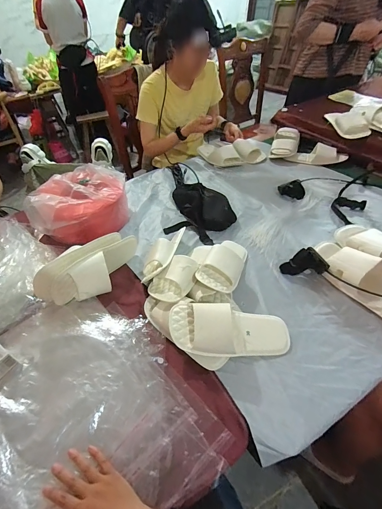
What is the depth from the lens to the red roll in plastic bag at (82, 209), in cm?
86.8
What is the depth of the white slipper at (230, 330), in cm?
56.1
